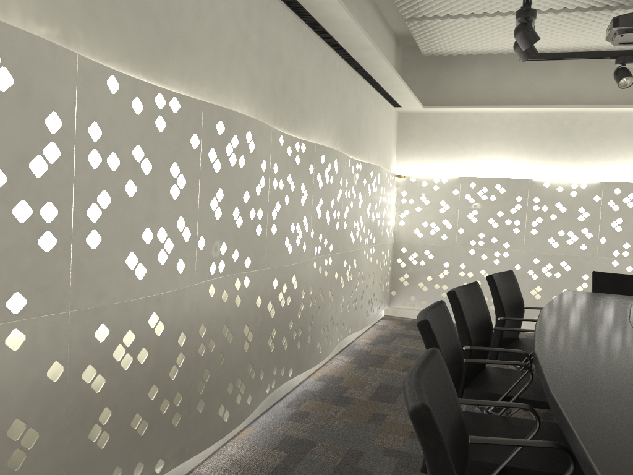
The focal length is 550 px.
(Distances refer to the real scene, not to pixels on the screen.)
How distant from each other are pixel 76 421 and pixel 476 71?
15.6 feet

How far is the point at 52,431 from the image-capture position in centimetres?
138

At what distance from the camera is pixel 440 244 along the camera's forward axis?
517cm

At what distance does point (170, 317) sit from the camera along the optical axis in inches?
71.4

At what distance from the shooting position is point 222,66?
2.15 metres

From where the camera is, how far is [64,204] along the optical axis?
1365mm

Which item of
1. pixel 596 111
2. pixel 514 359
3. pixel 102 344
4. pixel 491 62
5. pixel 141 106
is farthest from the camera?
pixel 491 62

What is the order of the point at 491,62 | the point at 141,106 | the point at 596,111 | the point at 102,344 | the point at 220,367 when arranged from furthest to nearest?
the point at 491,62, the point at 596,111, the point at 220,367, the point at 141,106, the point at 102,344

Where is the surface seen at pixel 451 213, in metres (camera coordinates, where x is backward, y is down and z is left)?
(-5.15, -0.23, -1.27)

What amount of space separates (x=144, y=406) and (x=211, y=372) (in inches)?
16.2

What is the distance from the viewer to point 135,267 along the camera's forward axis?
162 cm

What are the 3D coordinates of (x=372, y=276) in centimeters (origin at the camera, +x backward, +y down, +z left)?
(-462, 33, -47)

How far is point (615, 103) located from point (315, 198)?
324 centimetres

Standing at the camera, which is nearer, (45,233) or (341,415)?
(45,233)

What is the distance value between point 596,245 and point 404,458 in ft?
10.7

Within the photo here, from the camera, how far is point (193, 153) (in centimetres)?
190

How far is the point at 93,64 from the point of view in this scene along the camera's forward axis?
1.43 meters

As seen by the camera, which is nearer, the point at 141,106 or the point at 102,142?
the point at 102,142

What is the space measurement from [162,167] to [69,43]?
453 mm

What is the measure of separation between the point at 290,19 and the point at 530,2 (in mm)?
1143

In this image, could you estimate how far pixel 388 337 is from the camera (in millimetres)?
4577

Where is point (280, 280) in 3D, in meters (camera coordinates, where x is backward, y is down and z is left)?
(-2.69, 0.21, 0.17)

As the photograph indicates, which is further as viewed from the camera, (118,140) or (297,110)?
(297,110)
